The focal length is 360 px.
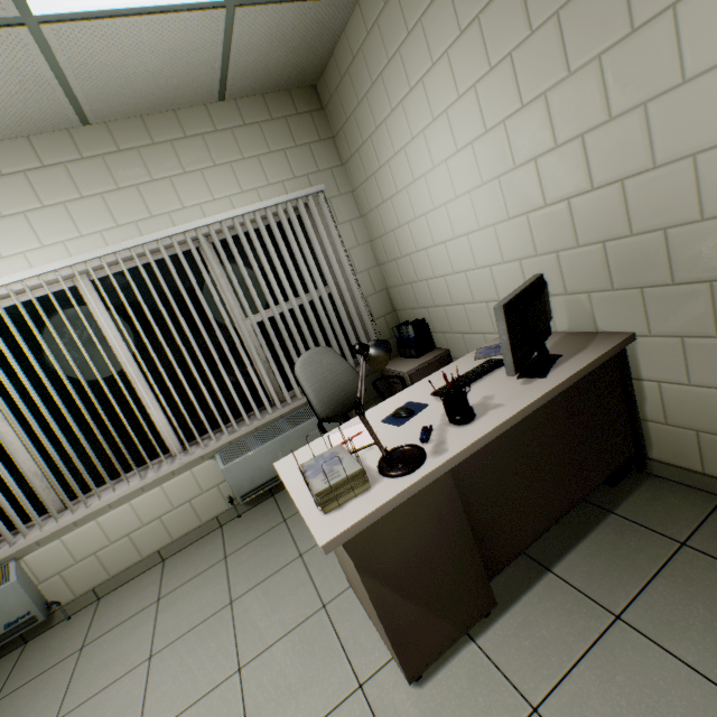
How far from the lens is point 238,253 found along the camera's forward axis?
296 centimetres

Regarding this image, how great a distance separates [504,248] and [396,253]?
4.09 feet

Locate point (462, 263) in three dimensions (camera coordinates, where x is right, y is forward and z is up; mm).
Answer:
(767, 2652, 700)

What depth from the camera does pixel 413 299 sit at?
3.41 metres

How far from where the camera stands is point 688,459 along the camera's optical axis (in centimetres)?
185

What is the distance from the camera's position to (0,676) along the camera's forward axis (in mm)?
2457

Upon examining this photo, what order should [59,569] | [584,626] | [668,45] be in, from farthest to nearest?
1. [59,569]
2. [584,626]
3. [668,45]

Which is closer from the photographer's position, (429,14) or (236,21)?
(429,14)

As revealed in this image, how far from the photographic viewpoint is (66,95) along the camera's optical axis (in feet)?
7.45

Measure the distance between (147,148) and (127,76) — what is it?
0.54 m

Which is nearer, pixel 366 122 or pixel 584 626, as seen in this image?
pixel 584 626

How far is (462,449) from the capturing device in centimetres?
141

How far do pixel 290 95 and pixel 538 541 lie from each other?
3880mm

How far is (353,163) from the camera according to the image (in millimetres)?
3301

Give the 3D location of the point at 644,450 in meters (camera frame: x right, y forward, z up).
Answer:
(1.62, 2.03, -0.52)

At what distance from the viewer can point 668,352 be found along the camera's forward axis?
1716 mm

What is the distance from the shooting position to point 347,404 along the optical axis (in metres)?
2.81

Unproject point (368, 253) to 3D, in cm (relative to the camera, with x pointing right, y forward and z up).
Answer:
(10, 361, 105)

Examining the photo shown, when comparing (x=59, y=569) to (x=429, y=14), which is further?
(x=59, y=569)

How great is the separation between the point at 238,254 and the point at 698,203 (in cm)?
282

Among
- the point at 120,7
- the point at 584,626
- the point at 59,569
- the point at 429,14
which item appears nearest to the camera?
the point at 584,626

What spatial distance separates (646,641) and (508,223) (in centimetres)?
206

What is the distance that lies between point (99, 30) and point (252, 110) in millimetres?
1315
